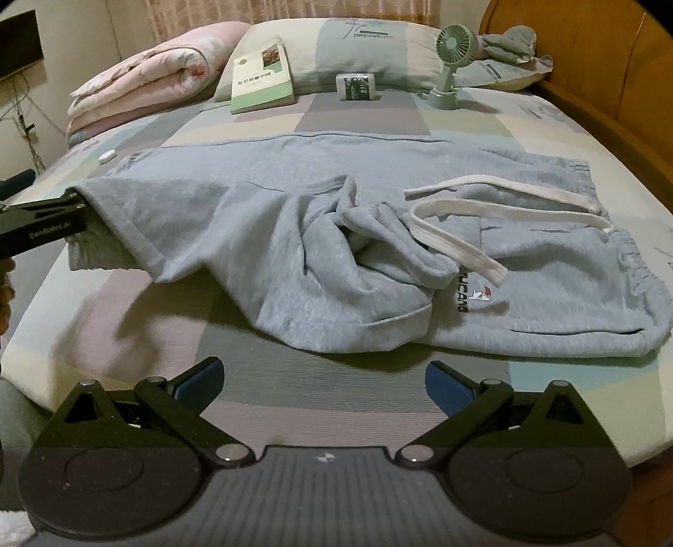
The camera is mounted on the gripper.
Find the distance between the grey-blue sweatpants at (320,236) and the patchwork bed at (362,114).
About 46.7 centimetres
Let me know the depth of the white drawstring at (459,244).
About 21.0 centimetres
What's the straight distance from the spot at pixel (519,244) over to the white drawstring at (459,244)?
About 8.6 centimetres
